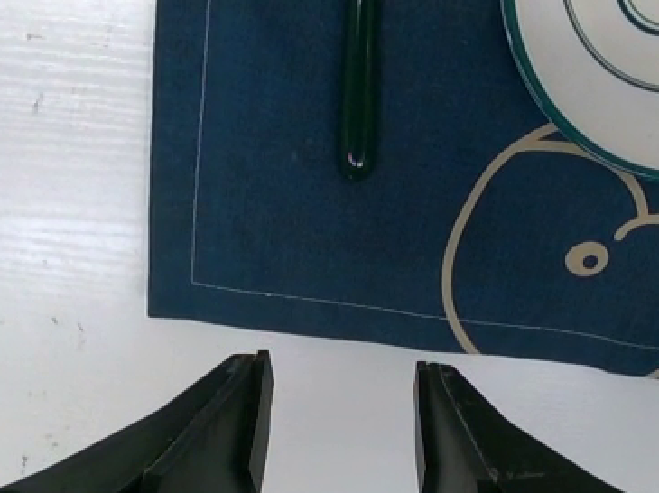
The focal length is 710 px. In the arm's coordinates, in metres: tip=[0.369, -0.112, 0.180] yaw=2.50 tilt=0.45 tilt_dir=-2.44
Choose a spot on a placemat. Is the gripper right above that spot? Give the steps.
Placemat: at (488, 239)
Where the gripper would land: (313, 166)
Offset right in the picture ≈ 0.078 m
Offset up in the picture ≈ -0.036 m
Picture right, in the arm's axes = (cos(yaw), sin(yaw)) = (cos(2.50), sin(2.50)) = (-0.801, 0.598)
Picture up, in the arm's axes = (-sin(yaw), cos(yaw)) = (-0.598, -0.801)
Move = offset right * picture right + offset up * picture up = 0.078 * (-0.801, 0.598) + (-0.036) * (-0.598, -0.801) = (-0.041, 0.075) m
Goal = tip + move = (0.369, -0.112) + (-0.041, 0.075) = (0.328, -0.037) m
Distance to move = sqrt((-0.041)^2 + 0.075^2) = 0.085 m
Lined up (within 0.02 m)? 0.085 >= 0.02, so no
